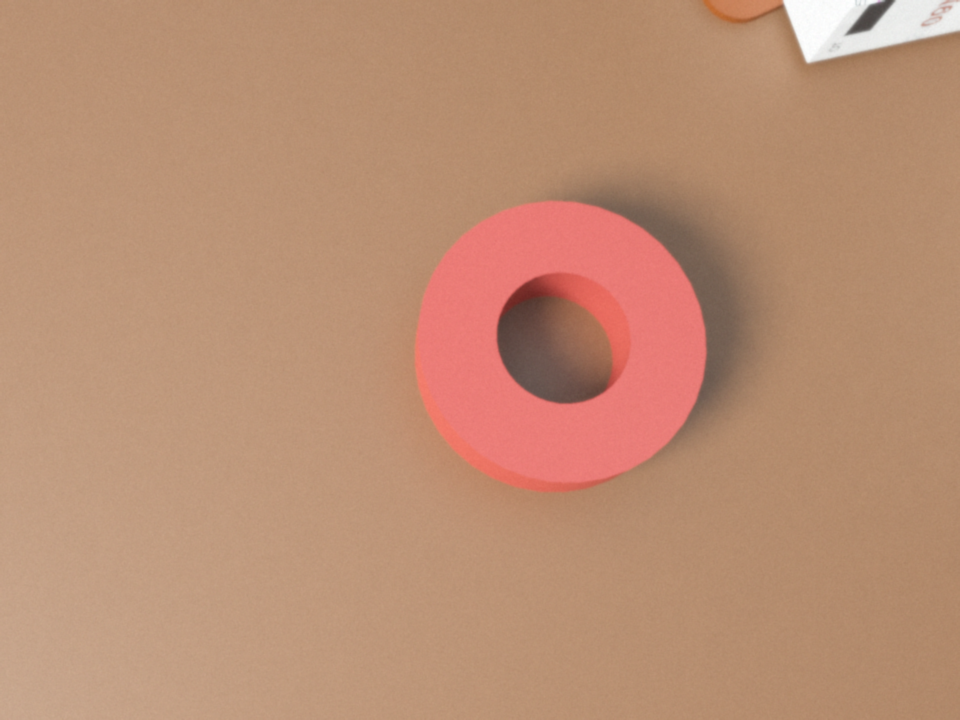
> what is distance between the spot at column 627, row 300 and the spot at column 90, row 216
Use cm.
about 13.4 cm
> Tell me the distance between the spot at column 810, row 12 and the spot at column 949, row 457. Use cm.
about 12.3 cm
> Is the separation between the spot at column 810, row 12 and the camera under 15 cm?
no
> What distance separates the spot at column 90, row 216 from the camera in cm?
about 25.6 cm
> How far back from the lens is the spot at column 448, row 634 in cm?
about 24.0 cm
